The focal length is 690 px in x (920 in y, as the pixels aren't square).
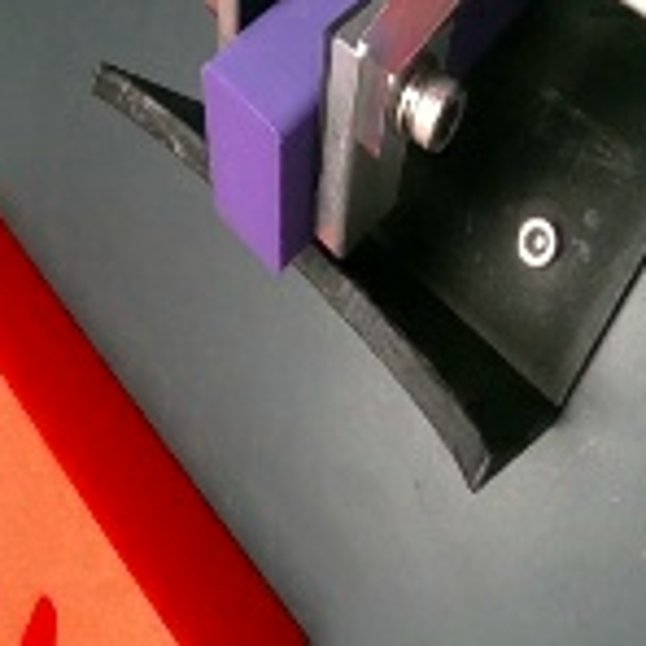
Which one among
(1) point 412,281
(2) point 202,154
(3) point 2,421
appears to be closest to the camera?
(2) point 202,154

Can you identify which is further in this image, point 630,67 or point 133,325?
point 133,325

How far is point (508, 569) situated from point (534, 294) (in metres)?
0.059

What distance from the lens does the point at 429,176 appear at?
0.201 metres

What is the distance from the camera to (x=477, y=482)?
0.419ft

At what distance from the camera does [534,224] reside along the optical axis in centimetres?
18.1

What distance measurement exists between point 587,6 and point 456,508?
0.358 ft

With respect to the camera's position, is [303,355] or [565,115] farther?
[303,355]

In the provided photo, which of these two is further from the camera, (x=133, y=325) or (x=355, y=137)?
(x=133, y=325)

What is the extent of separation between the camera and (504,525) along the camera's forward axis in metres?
0.199

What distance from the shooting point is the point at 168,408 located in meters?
0.255

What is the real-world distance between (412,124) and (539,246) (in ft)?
0.244

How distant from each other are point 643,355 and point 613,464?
23 mm

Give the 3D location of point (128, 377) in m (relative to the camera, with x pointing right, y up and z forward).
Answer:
(-0.077, -0.016, 0.264)

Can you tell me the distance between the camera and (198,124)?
7.15 inches

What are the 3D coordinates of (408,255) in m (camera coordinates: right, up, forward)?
(0.025, 0.015, 0.203)

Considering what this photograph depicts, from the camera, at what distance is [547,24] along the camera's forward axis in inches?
7.30

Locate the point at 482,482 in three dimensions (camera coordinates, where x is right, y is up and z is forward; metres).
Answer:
(0.029, -0.022, 0.129)

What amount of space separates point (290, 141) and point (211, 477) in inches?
5.53

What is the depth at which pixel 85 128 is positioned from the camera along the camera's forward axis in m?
0.275

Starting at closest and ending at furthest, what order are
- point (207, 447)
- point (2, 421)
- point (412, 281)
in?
point (412, 281)
point (2, 421)
point (207, 447)

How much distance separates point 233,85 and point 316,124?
1.7 cm

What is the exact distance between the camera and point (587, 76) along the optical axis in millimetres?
181
